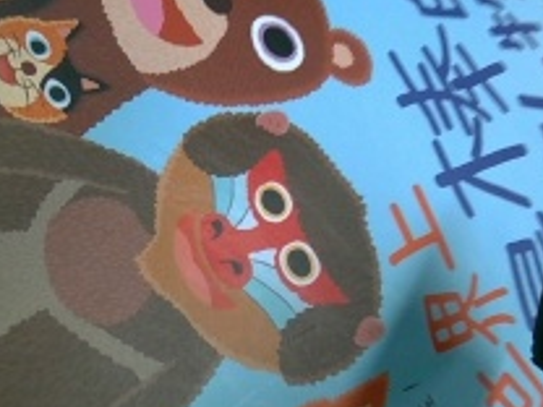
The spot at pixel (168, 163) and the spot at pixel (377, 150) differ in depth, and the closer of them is the spot at pixel (168, 163).
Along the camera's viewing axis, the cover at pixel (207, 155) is 0.09 m out.
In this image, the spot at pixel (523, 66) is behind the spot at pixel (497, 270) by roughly 0.03 m.
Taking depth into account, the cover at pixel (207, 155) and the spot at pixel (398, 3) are 0.07 m apart.
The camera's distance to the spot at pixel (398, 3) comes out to 0.13 m.
